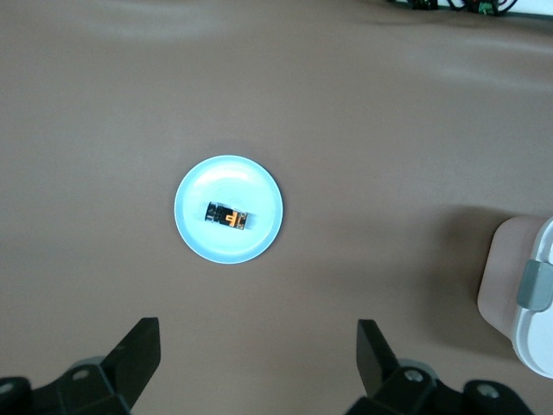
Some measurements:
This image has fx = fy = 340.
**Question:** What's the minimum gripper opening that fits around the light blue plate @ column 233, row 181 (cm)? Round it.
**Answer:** around 19cm

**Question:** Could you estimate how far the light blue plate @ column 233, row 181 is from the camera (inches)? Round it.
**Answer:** around 23in

